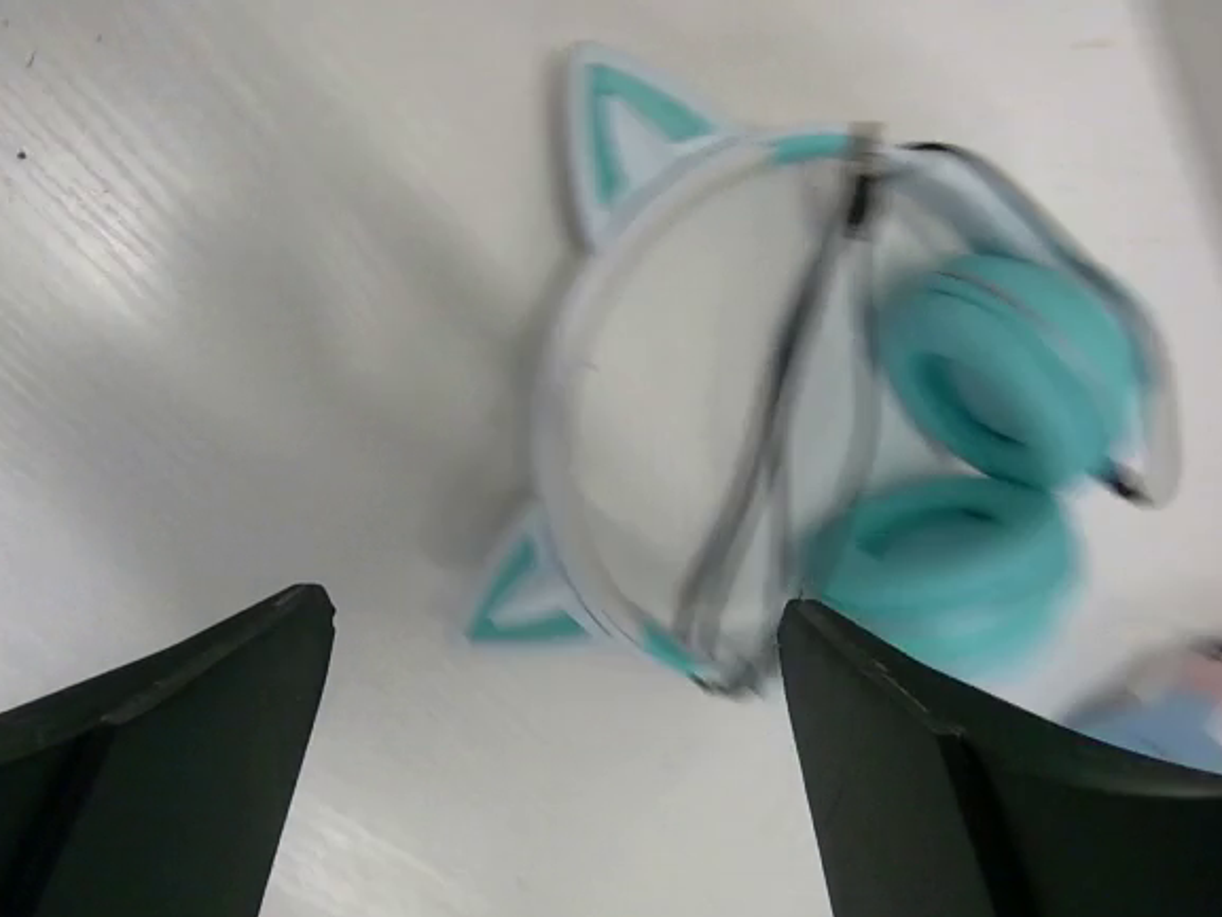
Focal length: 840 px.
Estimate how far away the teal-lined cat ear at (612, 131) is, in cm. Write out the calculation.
True size ≈ 3.7 cm
Edges: (568, 81), (657, 183)
Size in pixels = √((657 − 568)² + (183 − 81)²) = 135 px
Distance = focal length × true size ÷ size in pixels = 840 × 3.7 ÷ 135 = 23.0 cm
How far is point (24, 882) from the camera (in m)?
0.070
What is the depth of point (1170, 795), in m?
0.049
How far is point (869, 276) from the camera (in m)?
0.277
